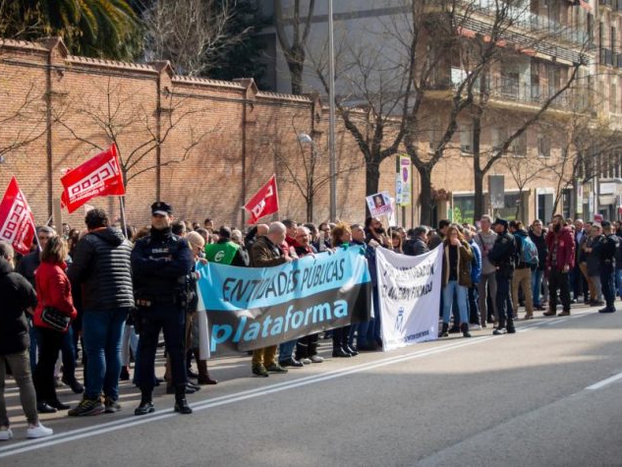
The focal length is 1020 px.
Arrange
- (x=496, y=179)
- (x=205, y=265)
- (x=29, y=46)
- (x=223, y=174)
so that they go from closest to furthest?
(x=205, y=265) < (x=29, y=46) < (x=223, y=174) < (x=496, y=179)

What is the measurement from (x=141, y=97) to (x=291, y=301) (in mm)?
17356

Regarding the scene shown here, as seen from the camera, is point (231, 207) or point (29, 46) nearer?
point (29, 46)

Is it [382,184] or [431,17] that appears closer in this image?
[431,17]

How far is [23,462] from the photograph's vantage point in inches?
315

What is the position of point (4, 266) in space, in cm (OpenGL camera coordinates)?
(-269, -29, -885)

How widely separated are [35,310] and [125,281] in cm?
96

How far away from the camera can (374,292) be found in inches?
599

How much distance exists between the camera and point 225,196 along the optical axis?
33125 millimetres

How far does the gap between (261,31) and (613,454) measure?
41.8 metres

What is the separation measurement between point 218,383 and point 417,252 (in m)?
5.78

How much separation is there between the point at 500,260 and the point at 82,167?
7190mm

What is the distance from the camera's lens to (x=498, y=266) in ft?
57.6

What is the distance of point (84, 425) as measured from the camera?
9.56m

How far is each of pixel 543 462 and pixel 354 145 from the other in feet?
104

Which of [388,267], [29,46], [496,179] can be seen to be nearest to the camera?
[388,267]

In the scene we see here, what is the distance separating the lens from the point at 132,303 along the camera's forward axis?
32.6 ft

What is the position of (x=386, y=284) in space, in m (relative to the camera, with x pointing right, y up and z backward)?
(1.14, -0.77, -15.40)

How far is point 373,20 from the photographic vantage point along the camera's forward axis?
1709 inches

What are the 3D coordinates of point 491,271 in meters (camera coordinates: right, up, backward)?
(3.16, -0.67, -17.87)

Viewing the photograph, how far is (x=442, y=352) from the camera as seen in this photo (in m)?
14.8

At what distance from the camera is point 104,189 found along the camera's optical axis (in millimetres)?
15297

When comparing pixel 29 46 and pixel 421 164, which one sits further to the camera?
pixel 421 164
